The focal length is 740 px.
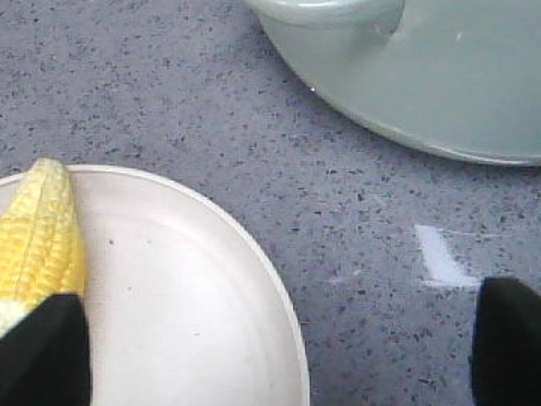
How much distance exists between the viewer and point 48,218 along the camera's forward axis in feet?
0.94

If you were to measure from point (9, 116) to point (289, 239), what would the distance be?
5.98 inches

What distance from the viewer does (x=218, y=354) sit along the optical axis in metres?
0.29

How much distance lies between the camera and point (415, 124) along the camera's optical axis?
29.7 cm

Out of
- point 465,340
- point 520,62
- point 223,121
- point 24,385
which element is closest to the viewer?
point 24,385

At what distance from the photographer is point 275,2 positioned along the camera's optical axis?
0.24 metres

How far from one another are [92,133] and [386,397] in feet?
0.59

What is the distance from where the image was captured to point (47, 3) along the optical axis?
15.40 inches

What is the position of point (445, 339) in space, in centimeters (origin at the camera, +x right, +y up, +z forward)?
(6.8, -5.2, 29.2)

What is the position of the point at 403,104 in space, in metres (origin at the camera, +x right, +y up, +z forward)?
(0.053, 0.039, 0.292)

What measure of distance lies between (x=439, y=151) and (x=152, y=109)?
0.14 metres

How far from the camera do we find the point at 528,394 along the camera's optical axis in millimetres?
100

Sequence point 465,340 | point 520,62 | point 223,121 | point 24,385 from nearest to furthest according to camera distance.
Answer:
1. point 24,385
2. point 520,62
3. point 465,340
4. point 223,121

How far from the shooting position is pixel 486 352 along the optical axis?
114mm

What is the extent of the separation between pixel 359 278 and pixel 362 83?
80mm

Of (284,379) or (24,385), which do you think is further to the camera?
(284,379)

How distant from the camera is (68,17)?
385mm

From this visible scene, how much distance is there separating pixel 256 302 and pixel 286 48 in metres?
0.11

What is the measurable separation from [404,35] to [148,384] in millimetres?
162

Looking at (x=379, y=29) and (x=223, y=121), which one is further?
(x=223, y=121)

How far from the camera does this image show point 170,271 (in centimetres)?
30.9

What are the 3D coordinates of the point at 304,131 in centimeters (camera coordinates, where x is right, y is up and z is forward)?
(1.5, 3.3, 34.3)

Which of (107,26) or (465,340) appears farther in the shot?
(107,26)
